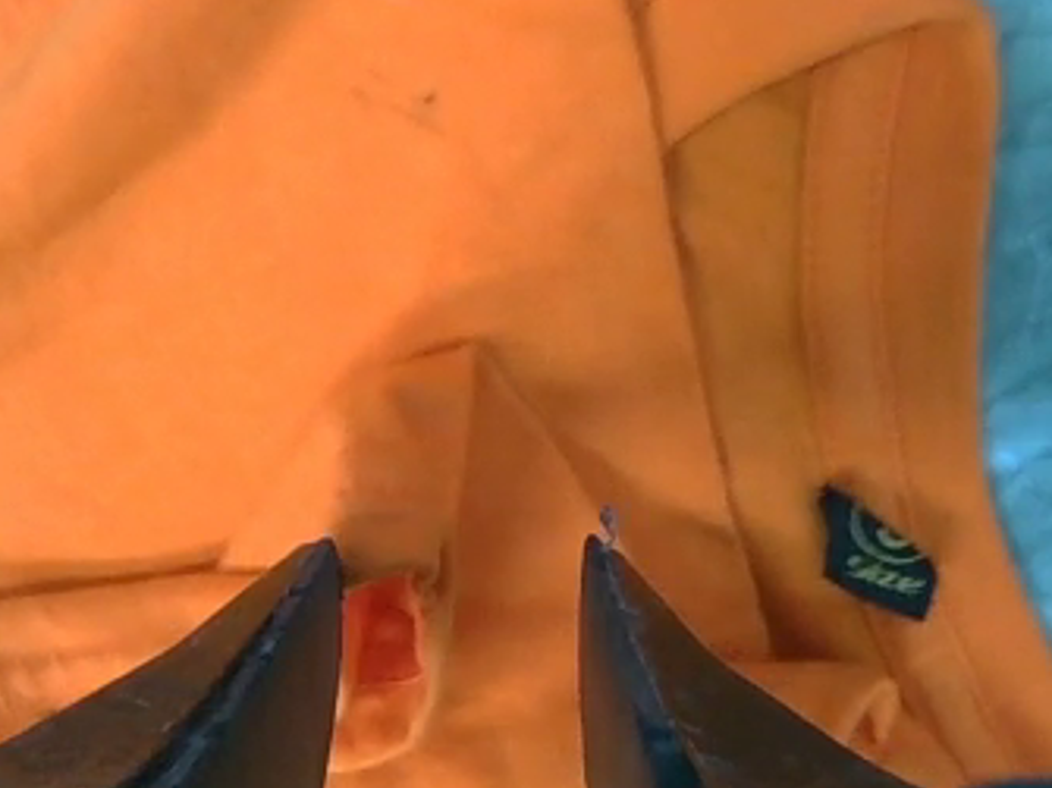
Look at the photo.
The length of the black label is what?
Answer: 1.8 cm
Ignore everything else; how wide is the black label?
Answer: 1.1 cm
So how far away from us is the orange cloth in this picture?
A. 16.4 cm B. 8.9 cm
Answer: A
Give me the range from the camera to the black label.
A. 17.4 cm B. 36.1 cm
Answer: A
